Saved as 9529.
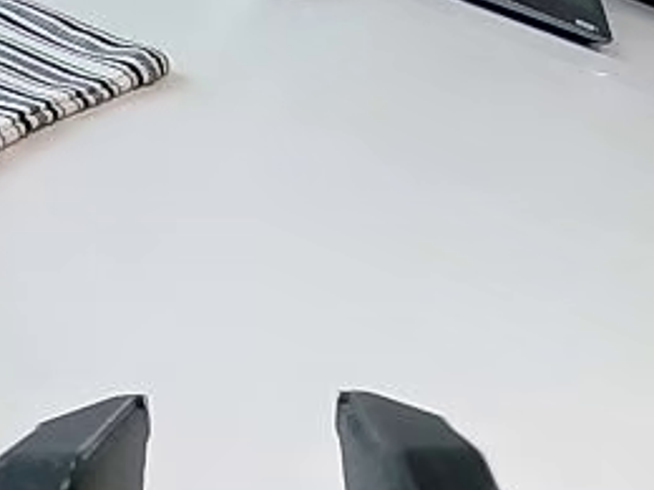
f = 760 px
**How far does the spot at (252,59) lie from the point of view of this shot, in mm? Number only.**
405

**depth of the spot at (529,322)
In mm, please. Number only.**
294

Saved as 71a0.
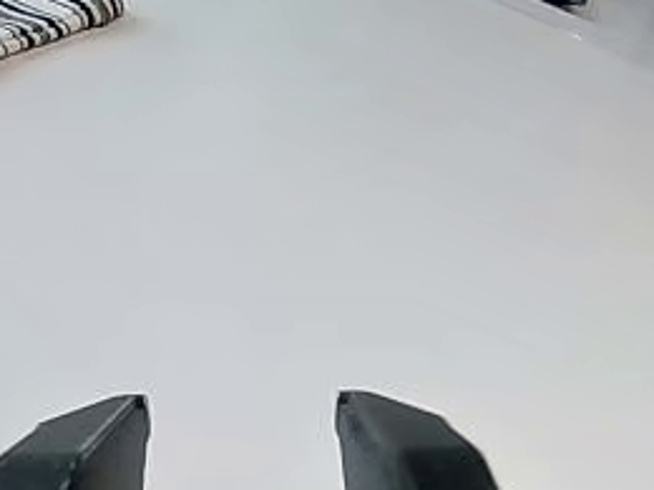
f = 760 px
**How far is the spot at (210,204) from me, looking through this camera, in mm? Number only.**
257

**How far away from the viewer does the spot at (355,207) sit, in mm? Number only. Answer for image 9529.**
322

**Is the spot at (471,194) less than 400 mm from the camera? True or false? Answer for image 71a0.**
True

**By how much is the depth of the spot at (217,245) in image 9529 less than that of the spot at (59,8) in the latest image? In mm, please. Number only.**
49

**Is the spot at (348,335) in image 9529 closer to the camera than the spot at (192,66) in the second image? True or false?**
True

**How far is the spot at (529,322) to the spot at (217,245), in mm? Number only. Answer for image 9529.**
121

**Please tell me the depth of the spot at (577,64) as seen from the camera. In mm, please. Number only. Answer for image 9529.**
584

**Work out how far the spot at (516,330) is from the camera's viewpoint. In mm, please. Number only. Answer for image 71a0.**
266

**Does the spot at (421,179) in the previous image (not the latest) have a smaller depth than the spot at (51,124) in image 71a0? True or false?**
False

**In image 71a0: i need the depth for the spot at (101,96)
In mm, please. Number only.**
286

